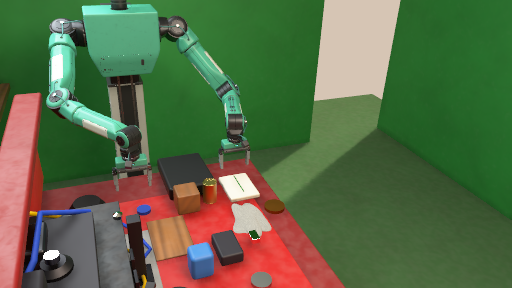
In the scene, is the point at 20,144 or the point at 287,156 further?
the point at 287,156

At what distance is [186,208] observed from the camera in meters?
1.659

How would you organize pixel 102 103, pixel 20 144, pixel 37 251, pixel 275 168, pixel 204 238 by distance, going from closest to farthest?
pixel 37 251 → pixel 20 144 → pixel 204 238 → pixel 102 103 → pixel 275 168

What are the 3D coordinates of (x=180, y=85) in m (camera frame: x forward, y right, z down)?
(3.169, -0.561, -0.435)

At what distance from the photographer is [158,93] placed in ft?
10.280

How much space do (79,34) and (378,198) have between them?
7.395 ft

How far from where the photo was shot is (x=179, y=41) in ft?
6.721

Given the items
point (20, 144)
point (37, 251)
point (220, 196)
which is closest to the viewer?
point (37, 251)

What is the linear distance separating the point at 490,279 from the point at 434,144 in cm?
133.0

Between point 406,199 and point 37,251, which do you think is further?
point 406,199

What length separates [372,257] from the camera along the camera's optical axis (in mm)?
2557

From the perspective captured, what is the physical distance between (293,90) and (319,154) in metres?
0.596

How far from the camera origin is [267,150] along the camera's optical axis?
3.697 meters

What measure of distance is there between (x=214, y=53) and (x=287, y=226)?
1.851 meters

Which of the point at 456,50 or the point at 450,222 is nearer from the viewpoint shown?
the point at 450,222

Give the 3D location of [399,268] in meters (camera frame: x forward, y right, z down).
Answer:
(2.483, 0.836, 0.725)

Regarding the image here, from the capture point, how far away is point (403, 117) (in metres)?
3.816

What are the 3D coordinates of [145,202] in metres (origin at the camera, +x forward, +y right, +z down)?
(1.734, -0.450, 0.238)

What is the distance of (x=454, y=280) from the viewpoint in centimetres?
241.5

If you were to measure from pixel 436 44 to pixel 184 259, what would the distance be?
2.770 metres

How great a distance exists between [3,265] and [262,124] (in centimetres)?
280.9

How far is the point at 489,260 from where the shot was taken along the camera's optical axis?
2571mm

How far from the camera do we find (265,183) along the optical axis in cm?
191.4
